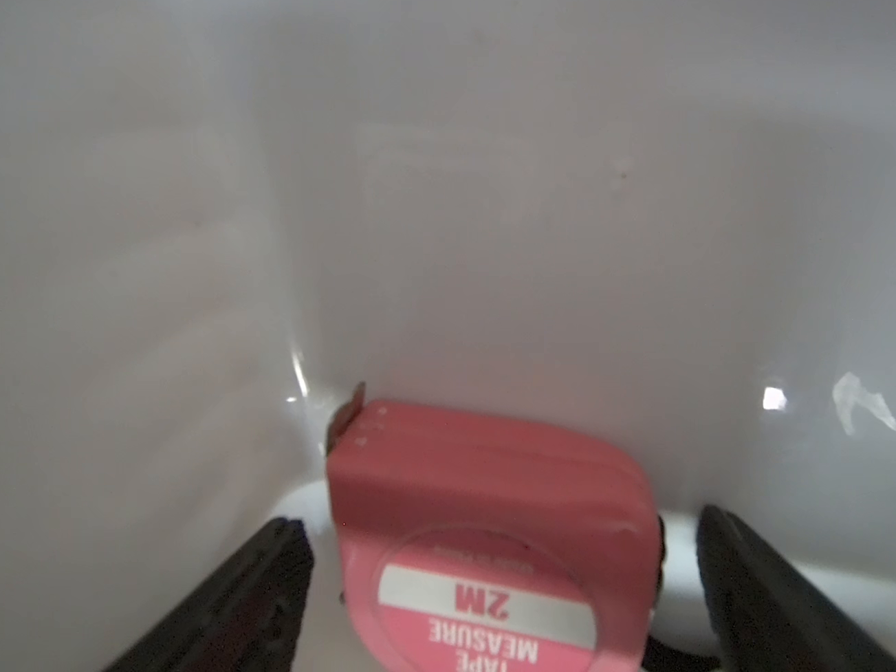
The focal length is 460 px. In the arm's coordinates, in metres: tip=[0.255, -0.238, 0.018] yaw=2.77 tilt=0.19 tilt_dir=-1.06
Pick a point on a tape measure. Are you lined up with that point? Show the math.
Tape measure: pixel (487, 524)
Spot straight below the gripper: (504, 539)
Error right in the image ~ -0.001 m
Error up in the image ~ 0.017 m
Image right, in the arm's axes = (cos(yaw), sin(yaw)) = (cos(2.77), sin(2.77)) = (-0.932, 0.363)
Image up, in the arm's axes = (-sin(yaw), cos(yaw)) = (-0.363, -0.932)
Move = error right * image right + error up * image up = -0.001 * (-0.932, 0.363) + 0.017 * (-0.363, -0.932) = (-0.005, -0.016) m
Target = tip + move = (0.255, -0.238) + (-0.005, -0.016) = (0.250, -0.254) m
Length of the move = sqrt((-0.005)**2 + (-0.016)**2) = 0.017 m
Lined up (within 0.02 m)? 0.017 < 0.02, so yes
